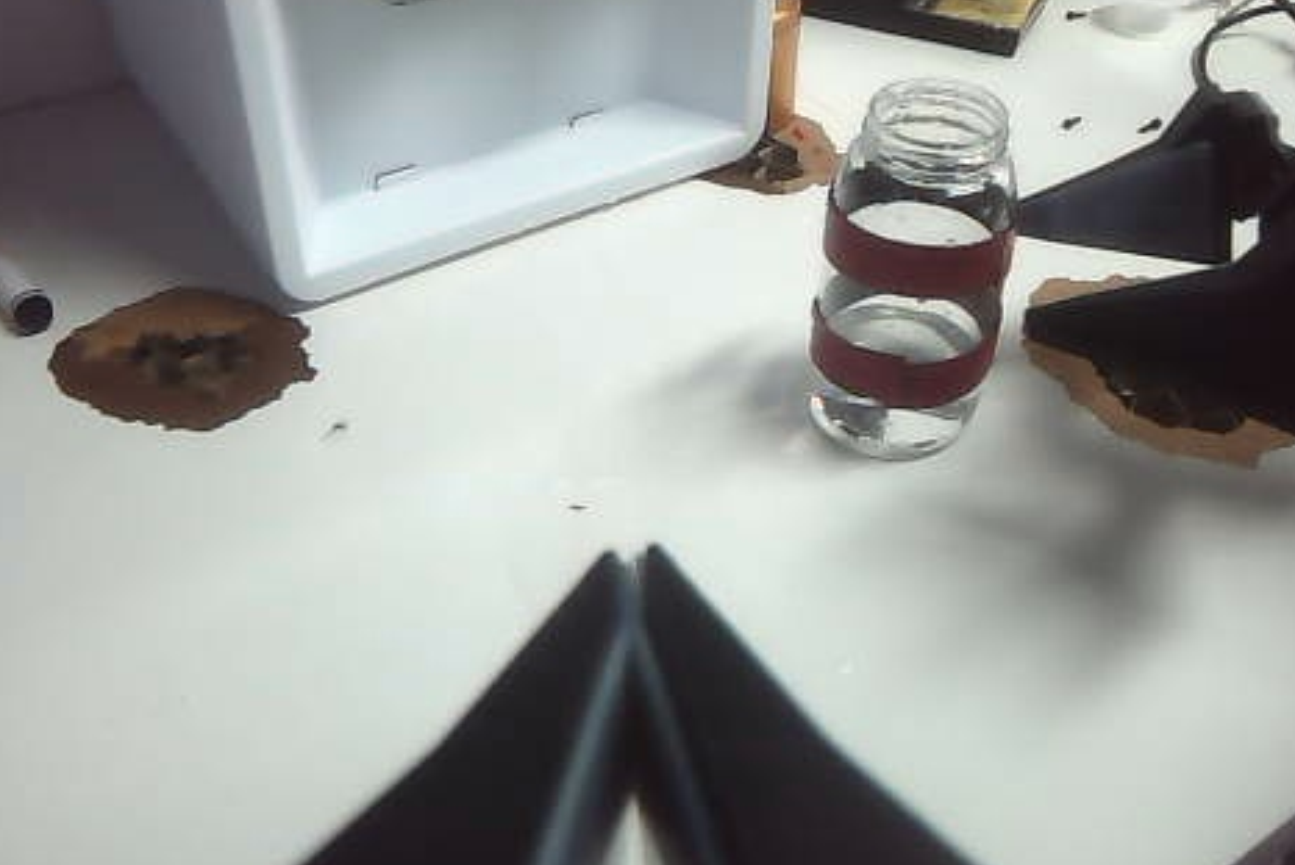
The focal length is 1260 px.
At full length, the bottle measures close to 0.136m.
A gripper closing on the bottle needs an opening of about 0.058m.
